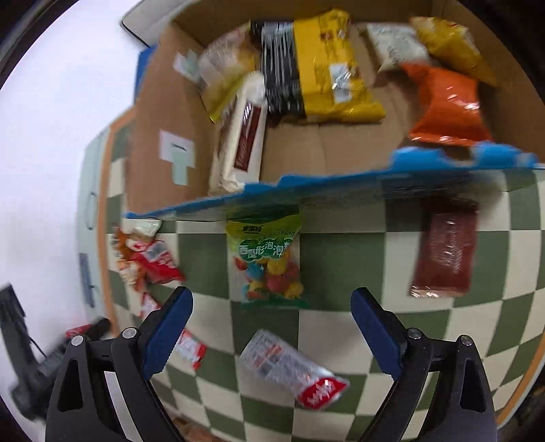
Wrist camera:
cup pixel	no cup visible
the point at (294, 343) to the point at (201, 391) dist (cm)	22.0
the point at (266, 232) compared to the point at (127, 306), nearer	point at (266, 232)
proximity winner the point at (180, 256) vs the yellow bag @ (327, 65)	yellow bag @ (327, 65)
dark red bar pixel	(443, 258)
